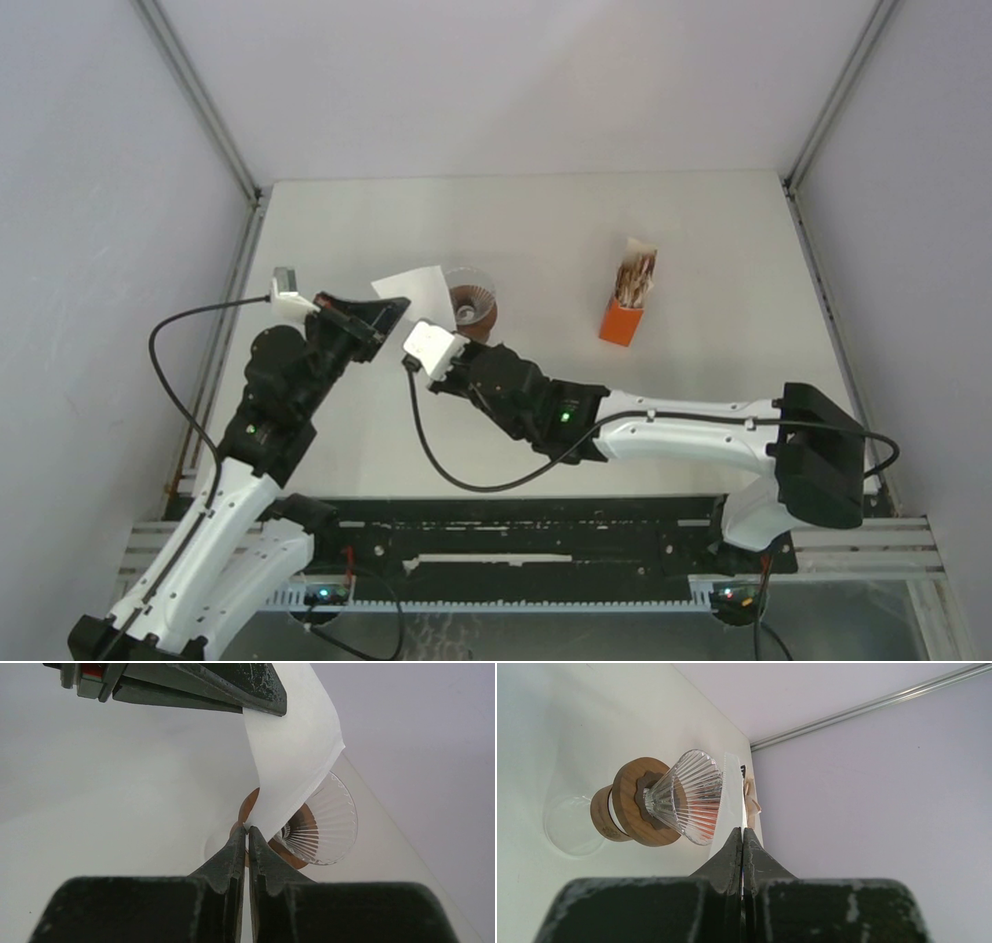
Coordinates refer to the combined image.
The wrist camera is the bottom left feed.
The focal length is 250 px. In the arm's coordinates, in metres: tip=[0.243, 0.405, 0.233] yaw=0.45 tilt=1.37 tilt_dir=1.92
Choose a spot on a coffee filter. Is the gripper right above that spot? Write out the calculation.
Coffee filter: at (295, 750)
Where the gripper would land: (168, 883)
Error right in the image ~ 0.015 m
Error up in the image ~ 0.042 m
Image right, in the arm's axes = (cos(yaw), sin(yaw)) = (cos(0.45), sin(0.45)) = (0.900, 0.435)
Image up, in the arm's axes = (-sin(yaw), cos(yaw)) = (-0.435, 0.900)
Move = error right * image right + error up * image up = 0.015 * (0.900, 0.435) + 0.042 * (-0.435, 0.900) = (-0.005, 0.044) m
Target = tip + move = (0.243, 0.405) + (-0.005, 0.044) = (0.238, 0.449) m
Distance to move = sqrt((-0.005)**2 + 0.044**2) = 0.044 m
Lined up (within 0.02 m)? 0.044 >= 0.02, so no
